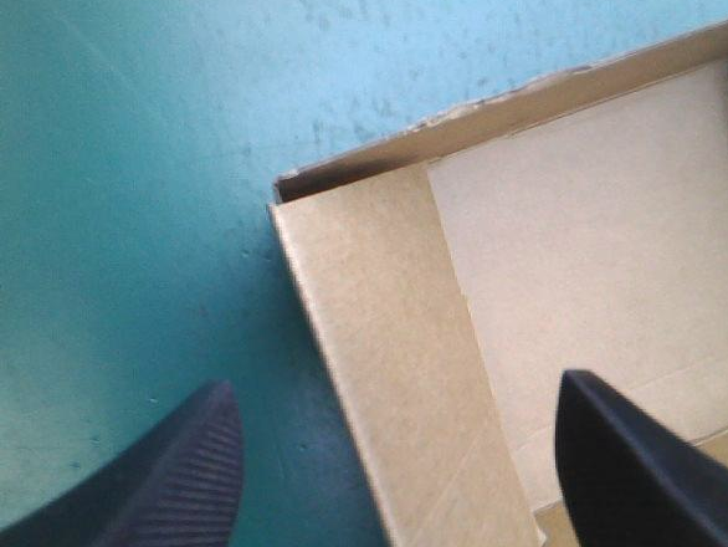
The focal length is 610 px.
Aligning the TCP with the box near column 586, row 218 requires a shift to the right.
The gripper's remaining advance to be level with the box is 0.187 m.
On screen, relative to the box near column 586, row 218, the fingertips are lower.
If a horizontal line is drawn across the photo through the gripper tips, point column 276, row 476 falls below it.
